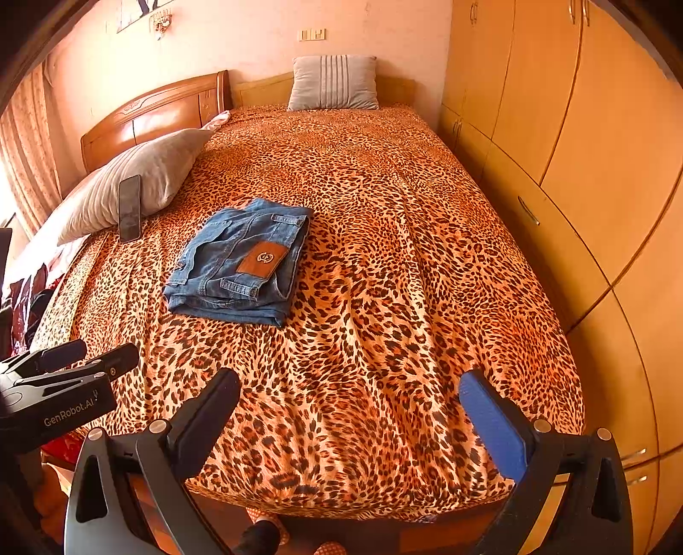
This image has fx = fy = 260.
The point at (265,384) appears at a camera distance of 12.0 in.
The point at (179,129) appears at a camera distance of 53.3 in.
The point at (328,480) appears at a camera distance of 9.2 in.
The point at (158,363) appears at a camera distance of 12.0 in.
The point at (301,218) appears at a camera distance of 17.2 in.
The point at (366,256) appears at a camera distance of 17.3 in.
